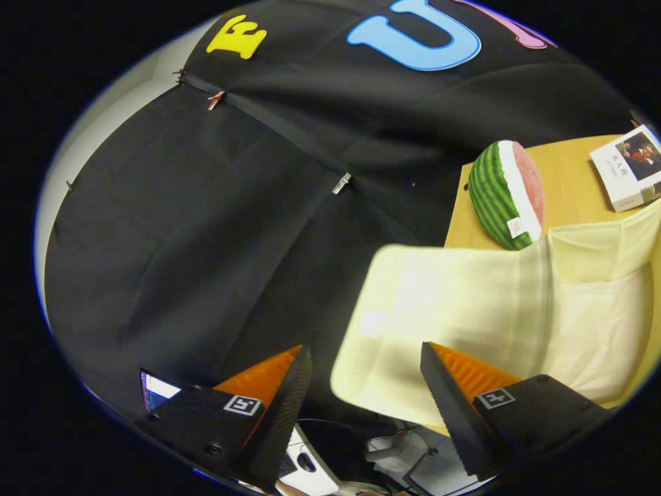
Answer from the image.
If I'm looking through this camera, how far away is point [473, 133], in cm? 50.5 cm
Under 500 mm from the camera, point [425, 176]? no
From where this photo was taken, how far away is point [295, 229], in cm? 77.3 cm
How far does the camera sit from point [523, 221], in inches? 11.0 in
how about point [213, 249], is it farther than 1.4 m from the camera no
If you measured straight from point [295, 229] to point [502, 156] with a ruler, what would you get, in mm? 659 mm
